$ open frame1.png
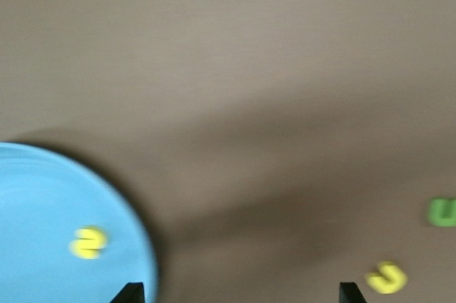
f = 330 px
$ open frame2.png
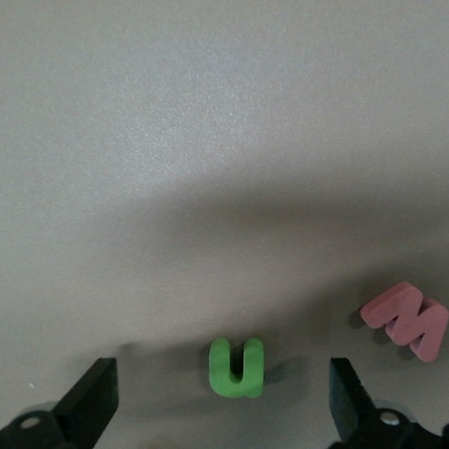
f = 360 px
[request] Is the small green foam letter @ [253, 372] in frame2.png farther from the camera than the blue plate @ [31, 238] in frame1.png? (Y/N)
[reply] N
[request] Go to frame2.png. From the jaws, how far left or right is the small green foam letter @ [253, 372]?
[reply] Right: 0.5 in
